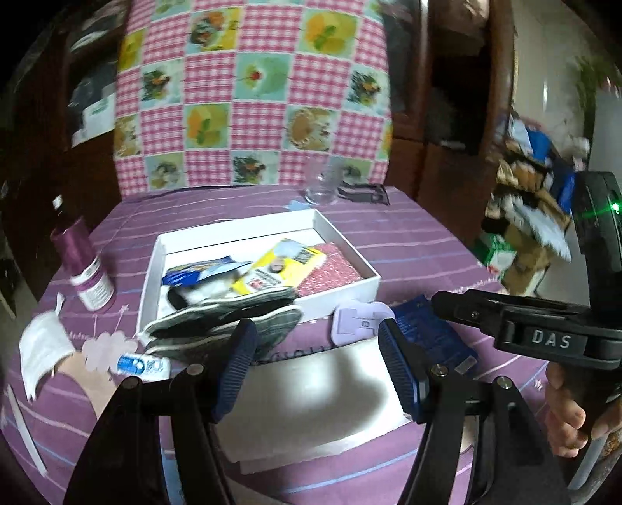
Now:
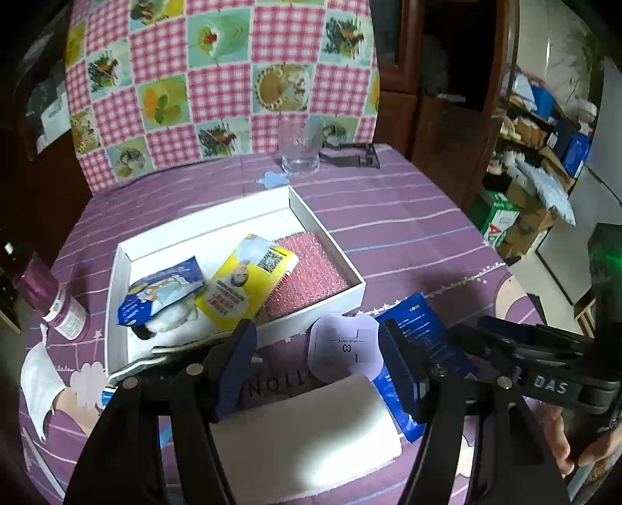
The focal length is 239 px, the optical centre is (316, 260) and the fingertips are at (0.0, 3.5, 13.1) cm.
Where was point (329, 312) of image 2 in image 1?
[350, 298]
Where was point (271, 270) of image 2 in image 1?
[305, 263]
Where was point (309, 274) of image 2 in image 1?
[333, 271]
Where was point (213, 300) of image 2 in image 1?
[251, 282]
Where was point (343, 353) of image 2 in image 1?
[362, 328]
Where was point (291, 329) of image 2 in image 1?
[318, 305]
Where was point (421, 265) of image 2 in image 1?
[425, 276]
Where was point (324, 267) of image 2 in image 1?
[345, 267]
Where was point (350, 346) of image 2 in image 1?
[368, 322]
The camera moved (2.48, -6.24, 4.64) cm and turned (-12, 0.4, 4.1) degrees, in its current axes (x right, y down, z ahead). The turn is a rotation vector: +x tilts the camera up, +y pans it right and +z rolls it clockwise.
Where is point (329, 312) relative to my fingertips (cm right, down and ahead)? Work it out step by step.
Same point in image 1: (350, 298)
Lens distortion: small
With the camera's turn undone = (350, 298) rotated by (12, -0.4, -4.1) degrees = (349, 245)
Parallax in y = 245 - 312 = -67 px
Pixels from centre = 245 - 260 = -15 px
Depth = (focal length * move down - pixels from centre * move ahead) / parallax = (239 * (-6.24) - (-15) * 4.64) / (-67) = (-1491.36 - (-69.6)) / (-67) = -1421.76 / (-67) = 21.2 cm
Right of the camera = (x - centre x) * depth / focal length = (329 - 316) * 21.2 / 239 = 1.2 cm
Down from the camera = (y - centre y) * depth / focal length = (312 - 260) * 21.2 / 239 = 4.6 cm
From the fingertips = (right, down, depth) - fingertips = (1.2, 4.6, 21.2) - (0.0, 3.5, 13.1) = (1.2, 1.1, 8.1) cm
If I closed now, would that point be between the fingertips? no
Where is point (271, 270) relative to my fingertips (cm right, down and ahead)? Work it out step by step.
Same point in image 1: (305, 263)
Lens distortion: small
With the camera's turn undone = (305, 263) rotated by (12, -0.4, -4.1) degrees = (302, 213)
Parallax in y = 213 - 270 = -57 px
Pixels from centre = 213 - 260 = -47 px
Depth = (focal length * move down - pixels from centre * move ahead) / parallax = (239 * (-6.24) - (-47) * 4.64) / (-57) = (-1491.36 - (-218.08)) / (-57) = -1273.28 / (-57) = 22.3 cm
Right of the camera = (x - centre x) * depth / focal length = (271 - 316) * 22.3 / 239 = -4.2 cm
Down from the camera = (y - centre y) * depth / focal length = (270 - 260) * 22.3 / 239 = 0.9 cm
From the fingertips = (right, down, depth) - fingertips = (-4.2, 0.9, 22.3) - (0.0, 3.5, 13.1) = (-4.2, -2.6, 9.2) cm
If I closed now, would that point be between the fingertips? no
